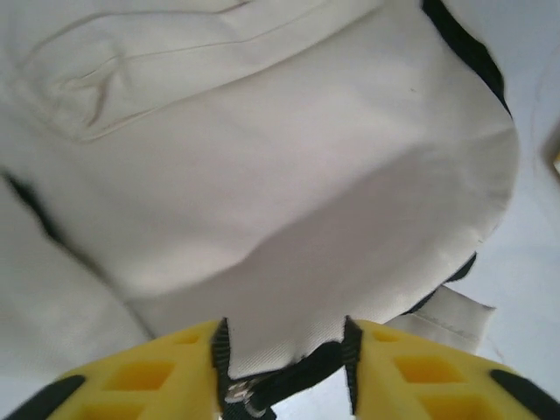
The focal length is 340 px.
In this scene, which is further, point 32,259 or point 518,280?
point 518,280

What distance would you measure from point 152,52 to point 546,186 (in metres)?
0.326

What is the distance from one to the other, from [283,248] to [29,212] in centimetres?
11.7

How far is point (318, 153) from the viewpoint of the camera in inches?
8.49

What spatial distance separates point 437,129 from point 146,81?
204 mm

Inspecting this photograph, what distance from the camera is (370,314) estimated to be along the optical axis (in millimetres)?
151

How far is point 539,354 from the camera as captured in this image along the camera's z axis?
275mm

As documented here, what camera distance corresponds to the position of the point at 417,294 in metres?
0.161

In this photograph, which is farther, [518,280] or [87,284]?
[518,280]

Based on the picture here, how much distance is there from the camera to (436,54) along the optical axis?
0.865 ft

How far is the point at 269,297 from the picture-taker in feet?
0.534

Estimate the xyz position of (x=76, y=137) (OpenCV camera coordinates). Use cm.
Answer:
(-9.5, -3.3, 15.8)

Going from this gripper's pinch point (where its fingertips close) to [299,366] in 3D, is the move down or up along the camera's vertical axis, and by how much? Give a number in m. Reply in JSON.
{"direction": "down", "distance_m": 0.028}

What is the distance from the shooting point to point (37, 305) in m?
0.143

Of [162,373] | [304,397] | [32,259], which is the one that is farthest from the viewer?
[304,397]

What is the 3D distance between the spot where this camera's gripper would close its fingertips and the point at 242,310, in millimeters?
70

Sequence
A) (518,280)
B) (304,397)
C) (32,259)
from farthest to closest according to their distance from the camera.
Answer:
(518,280) → (304,397) → (32,259)

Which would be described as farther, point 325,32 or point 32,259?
point 325,32

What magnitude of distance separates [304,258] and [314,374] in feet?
0.194

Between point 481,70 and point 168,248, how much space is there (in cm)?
26.0

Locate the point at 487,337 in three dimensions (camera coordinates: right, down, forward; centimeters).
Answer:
(15.6, 9.8, 25.8)

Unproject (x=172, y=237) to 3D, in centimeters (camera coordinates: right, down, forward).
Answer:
(-5.3, 1.4, 16.7)

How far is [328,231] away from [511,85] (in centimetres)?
23.4

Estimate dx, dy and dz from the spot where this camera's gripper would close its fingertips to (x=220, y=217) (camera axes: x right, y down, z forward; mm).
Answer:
(-33, -30, 82)

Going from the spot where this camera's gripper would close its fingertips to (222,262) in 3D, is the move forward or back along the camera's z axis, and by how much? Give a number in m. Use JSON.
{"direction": "forward", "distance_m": 0.081}

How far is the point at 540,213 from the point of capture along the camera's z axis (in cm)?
29.1

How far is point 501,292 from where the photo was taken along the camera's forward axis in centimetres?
26.7
